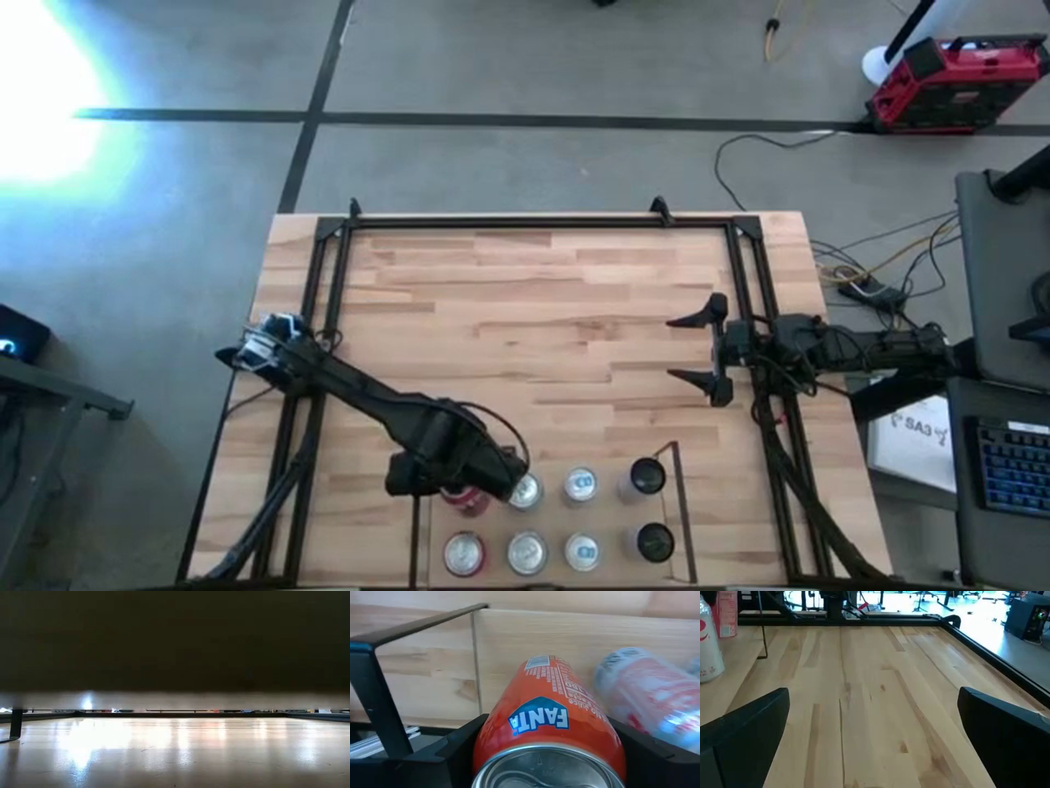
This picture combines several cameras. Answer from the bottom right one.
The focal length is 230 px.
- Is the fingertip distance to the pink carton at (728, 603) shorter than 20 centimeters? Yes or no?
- No
